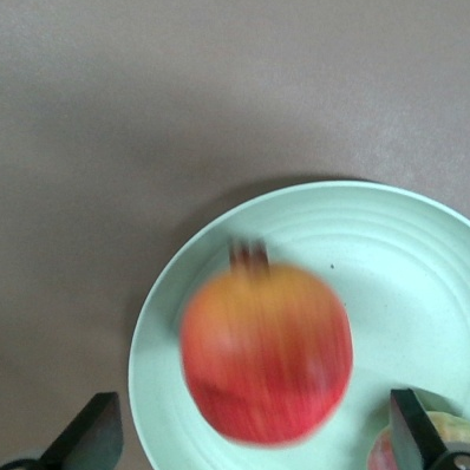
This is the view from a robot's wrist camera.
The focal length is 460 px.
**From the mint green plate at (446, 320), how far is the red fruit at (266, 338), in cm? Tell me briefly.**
Estimated: 12.3 cm.

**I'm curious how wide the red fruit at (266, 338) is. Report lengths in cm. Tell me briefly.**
7.2 cm

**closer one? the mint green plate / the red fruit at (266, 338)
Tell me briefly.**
The red fruit is closest.

